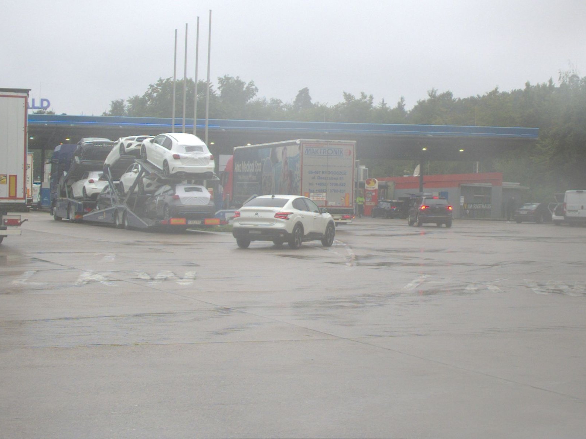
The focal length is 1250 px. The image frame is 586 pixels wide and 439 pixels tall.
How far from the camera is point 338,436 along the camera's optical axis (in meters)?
7.87

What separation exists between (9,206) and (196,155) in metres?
14.3

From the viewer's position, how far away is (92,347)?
11617 mm

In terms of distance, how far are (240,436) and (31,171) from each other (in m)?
24.9

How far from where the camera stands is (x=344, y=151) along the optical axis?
181 feet

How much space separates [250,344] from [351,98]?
142ft

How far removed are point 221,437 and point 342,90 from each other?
47.6 meters

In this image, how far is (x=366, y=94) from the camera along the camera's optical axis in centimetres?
5511

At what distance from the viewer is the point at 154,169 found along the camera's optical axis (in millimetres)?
47860

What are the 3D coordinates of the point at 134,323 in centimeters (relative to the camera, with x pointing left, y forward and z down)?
(175, 1382, 114)

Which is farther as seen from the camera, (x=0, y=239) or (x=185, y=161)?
(x=185, y=161)

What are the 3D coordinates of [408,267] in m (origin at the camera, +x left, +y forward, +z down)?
(-2.38, 25.78, 0.99)

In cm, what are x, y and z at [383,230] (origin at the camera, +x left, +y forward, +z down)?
(-398, 5515, 48)

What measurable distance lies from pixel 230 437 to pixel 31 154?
24.9m

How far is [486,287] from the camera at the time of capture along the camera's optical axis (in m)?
20.9

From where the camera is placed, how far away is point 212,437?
773cm

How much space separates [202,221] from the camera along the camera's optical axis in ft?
149

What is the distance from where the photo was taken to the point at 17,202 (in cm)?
3163

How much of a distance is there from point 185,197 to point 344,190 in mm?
11760

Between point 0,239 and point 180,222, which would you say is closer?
point 0,239
